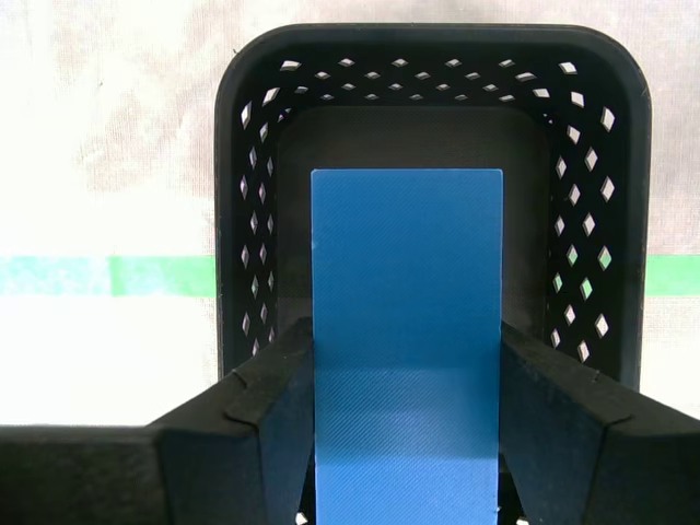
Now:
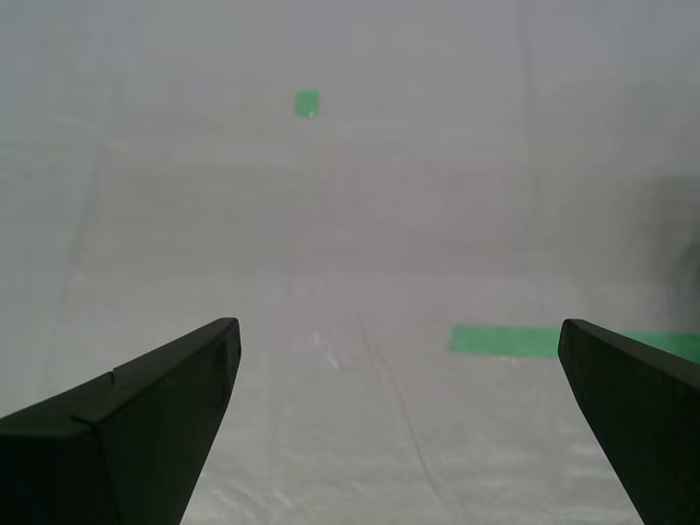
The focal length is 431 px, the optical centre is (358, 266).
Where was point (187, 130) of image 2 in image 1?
out of view
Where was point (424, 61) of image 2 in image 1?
out of view
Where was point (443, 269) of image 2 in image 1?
out of view
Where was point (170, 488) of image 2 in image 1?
on the gripper
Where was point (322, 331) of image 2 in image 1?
out of view
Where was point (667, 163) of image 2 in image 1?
out of view
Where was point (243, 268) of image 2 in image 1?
out of view
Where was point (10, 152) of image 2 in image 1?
out of view
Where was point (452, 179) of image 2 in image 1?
out of view
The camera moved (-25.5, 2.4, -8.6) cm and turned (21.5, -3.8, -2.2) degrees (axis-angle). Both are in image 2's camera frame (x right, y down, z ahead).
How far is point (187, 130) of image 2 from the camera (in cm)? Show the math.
In image 1: out of view, so can't triangulate
Depth by eye ≈ 34.4 cm
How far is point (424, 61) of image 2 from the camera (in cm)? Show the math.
In image 1: out of view, so can't triangulate
Depth by eye ≈ 34.7 cm
